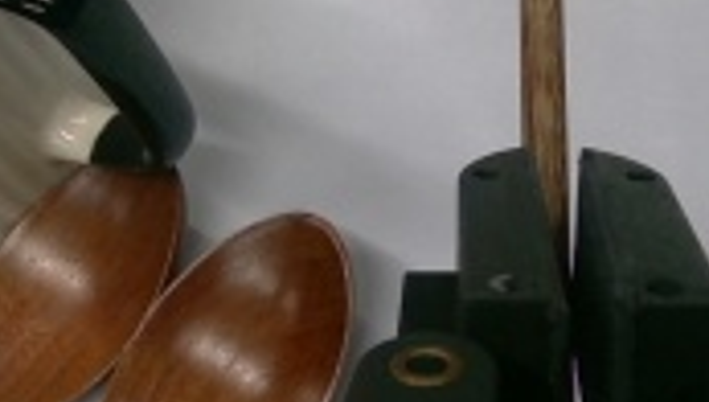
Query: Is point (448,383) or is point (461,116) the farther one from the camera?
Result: point (461,116)
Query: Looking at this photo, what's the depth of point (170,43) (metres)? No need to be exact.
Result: 0.24
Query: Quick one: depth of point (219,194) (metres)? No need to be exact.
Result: 0.21
